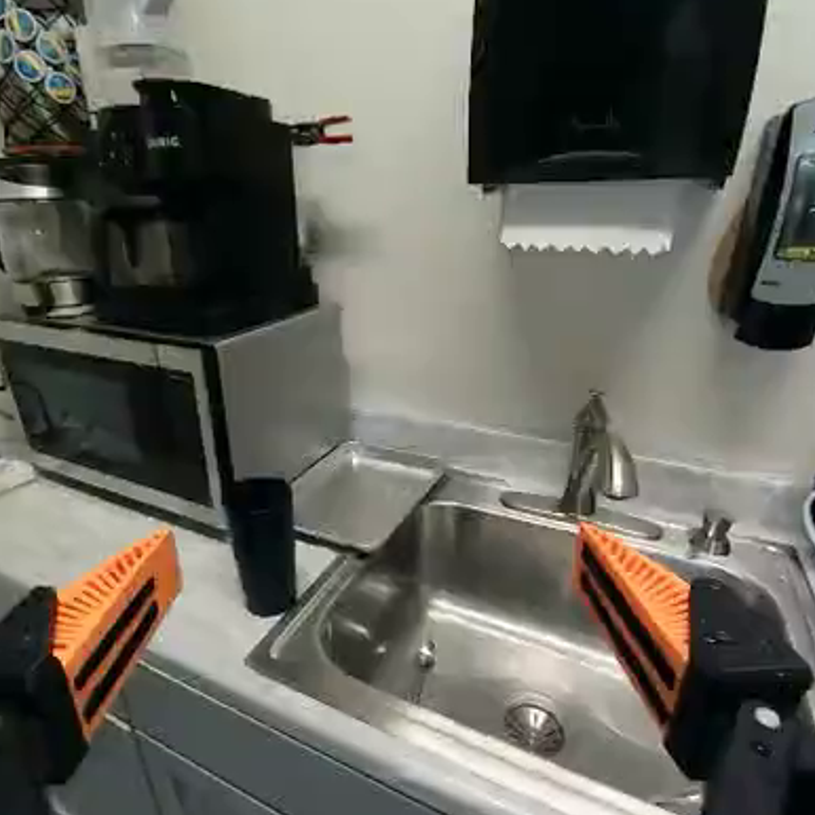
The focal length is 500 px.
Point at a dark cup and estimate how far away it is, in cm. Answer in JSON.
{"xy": [260, 543], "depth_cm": 57.4}
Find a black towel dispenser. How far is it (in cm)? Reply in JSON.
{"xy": [617, 45], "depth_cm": 48.3}
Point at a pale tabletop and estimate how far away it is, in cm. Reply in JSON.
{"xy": [79, 531], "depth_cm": 77.9}
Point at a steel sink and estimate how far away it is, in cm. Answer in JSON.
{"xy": [524, 613], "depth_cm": 83.0}
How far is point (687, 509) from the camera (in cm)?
79.2
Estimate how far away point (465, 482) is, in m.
0.899
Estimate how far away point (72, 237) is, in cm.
77.1
